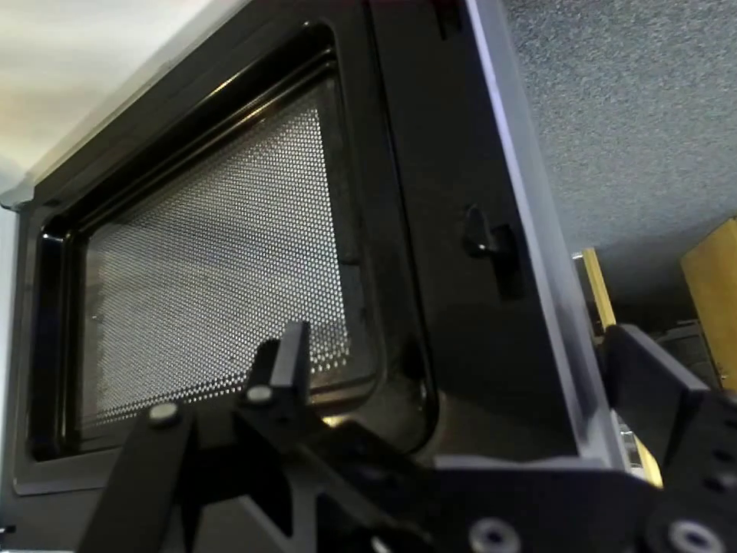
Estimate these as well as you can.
Depth estimate for pixel (181,112), please. Use metres. A rough figure will do. around 0.29 m
Which is the more faraway one, pixel (601,54) or pixel (130,491)? pixel (601,54)
Ranking pixel (47,140) and pixel (710,475) by distance from the camera, which comes out farther? pixel (47,140)
Looking at this photo, what's the depth of pixel (139,480), in metres? A rough figure will do. around 0.09 m
0.2 m — is pixel (50,405) closer than that to the camera? Write 1 for yes and 0 for no. 0
In three-dimensional space, how far apart are pixel (710,475) and pixel (601,54), in metres? A rough figure will do. around 2.02 m
Any idea how far pixel (130,491) is from pixel (181,112), in metres? A rough figure will do. around 0.25 m
Kindly provide the distance between pixel (139,480) and pixel (50,405). Use metres. A rough figure will do. around 0.31 m
